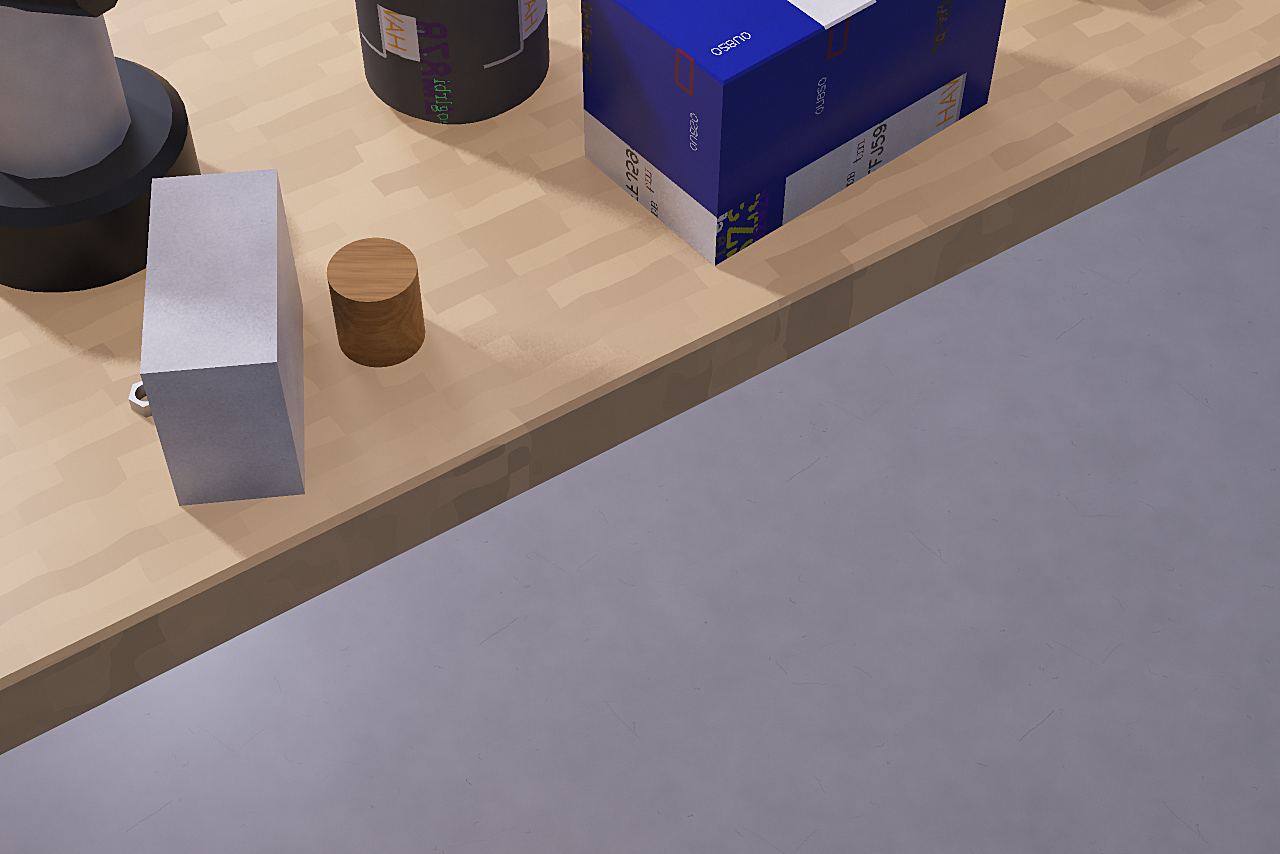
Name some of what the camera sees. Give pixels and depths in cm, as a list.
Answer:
- cylinder (376, 302): 53.9 cm

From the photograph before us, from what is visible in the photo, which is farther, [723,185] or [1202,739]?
[1202,739]

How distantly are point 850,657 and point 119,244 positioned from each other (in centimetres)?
94.6

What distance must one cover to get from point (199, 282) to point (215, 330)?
19mm

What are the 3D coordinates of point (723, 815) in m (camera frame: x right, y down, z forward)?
(0.059, 0.274, 1.346)

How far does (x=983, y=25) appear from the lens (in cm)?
60.4

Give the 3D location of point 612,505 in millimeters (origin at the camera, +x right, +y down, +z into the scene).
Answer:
(-22, 63, 1523)

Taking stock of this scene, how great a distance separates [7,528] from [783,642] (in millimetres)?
970

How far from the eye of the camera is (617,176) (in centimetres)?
60.7

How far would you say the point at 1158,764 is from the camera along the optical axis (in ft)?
4.506

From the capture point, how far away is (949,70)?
60.7 cm

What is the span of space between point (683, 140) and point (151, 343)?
0.554 feet

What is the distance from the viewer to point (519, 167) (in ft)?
2.021

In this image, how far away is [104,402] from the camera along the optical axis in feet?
1.808

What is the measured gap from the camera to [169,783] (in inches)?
53.58

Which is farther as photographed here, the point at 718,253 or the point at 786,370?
the point at 786,370

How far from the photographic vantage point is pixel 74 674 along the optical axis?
503 millimetres

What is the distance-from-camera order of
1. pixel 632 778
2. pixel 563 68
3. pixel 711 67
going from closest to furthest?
1. pixel 711 67
2. pixel 563 68
3. pixel 632 778
